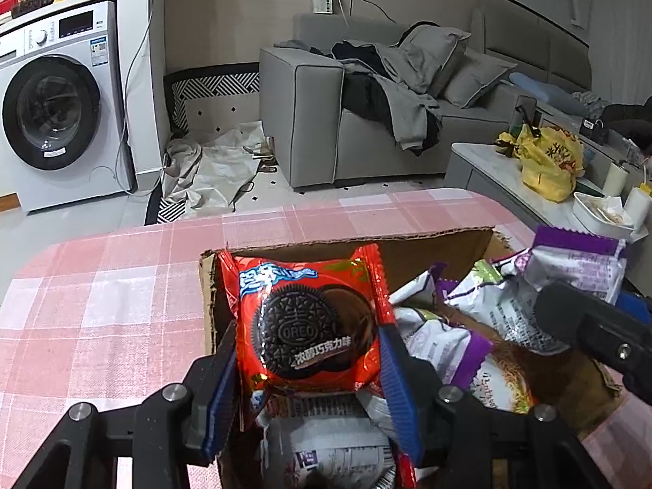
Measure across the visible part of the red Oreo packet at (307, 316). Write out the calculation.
Real span ≈ 4.4 cm
Edge pixels: (305, 263), (310, 391)
Span in the image = √((310 - 305)² + (391 - 263)²) = 128 px
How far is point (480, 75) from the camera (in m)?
2.09
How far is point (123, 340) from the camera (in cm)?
33.3
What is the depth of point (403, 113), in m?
1.77
